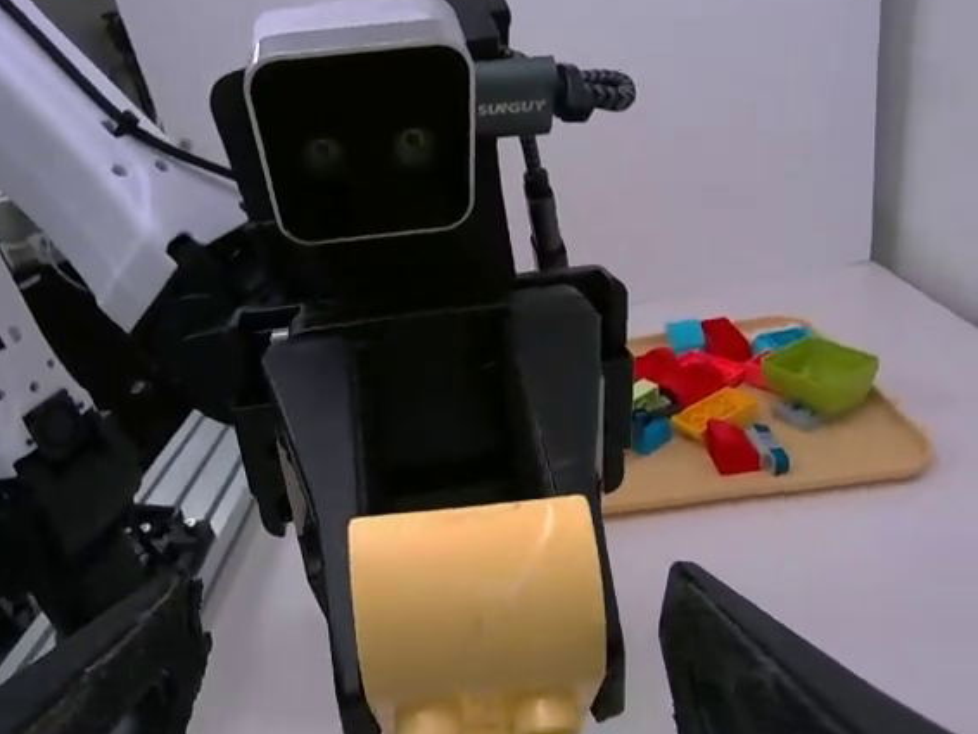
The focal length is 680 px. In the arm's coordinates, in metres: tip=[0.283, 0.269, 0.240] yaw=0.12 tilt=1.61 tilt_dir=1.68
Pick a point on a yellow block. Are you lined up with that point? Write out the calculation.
Yellow block: pixel (477, 596)
Where the gripper would land if lowered straight down: (432, 603)
Offset right in the image ≈ 0.007 m
Offset up in the image ≈ -0.004 m
Image right, in the arm's axes = (cos(yaw), sin(yaw)) = (cos(0.12), sin(0.12)) = (0.993, 0.120)
Image up, in the arm's axes = (-sin(yaw), cos(yaw)) = (-0.120, 0.993)
Move = offset right · image right + offset up · image up = 0.007 · (0.993, 0.120) + (-0.004) · (-0.120, 0.993) = (0.007, -0.003) m
Goal = tip + move = (0.283, 0.269) + (0.007, -0.003) = (0.290, 0.266) m
Distance to move = √(0.007² + (-0.003)²) = 0.008 m
Lined up (within 0.02 m)? 0.008 < 0.02, so yes
